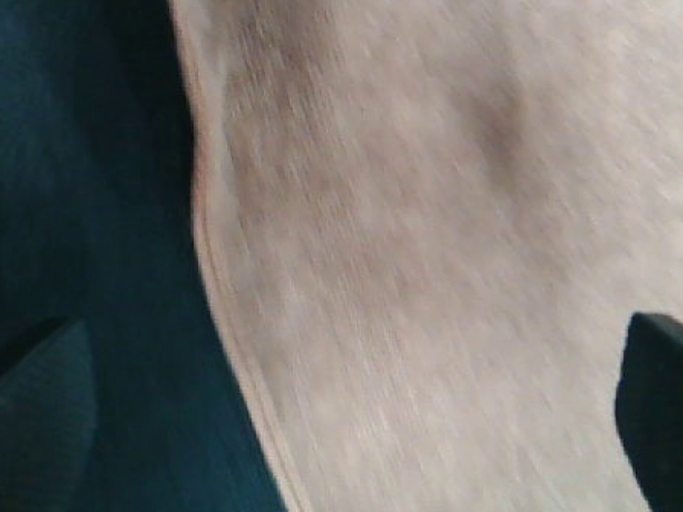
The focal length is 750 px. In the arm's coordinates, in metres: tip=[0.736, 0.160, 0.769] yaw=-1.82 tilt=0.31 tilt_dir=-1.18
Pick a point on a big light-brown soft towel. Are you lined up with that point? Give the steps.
Big light-brown soft towel: pixel (506, 121)
Where the gripper would land: (309, 295)
Offset right in the picture ≈ 0.044 m
Offset up in the picture ≈ 0.036 m
Picture right, in the arm's axes = (cos(yaw), sin(yaw)) = (cos(-1.82), sin(-1.82)) = (-0.247, -0.969)
Picture up, in the arm's axes = (-sin(yaw), cos(yaw)) = (0.969, -0.247)
Move = offset right × picture right + offset up × picture up = 0.044 × (-0.247, -0.969) + 0.036 × (0.969, -0.247) = (0.024, -0.052) m
Target = tip + move = (0.736, 0.160) + (0.024, -0.052) = (0.760, 0.108) m
Distance to move = √(0.024² + (-0.052)²) = 0.057 m
Lined up (within 0.02 m)? 0.057 ≥ 0.02, so no
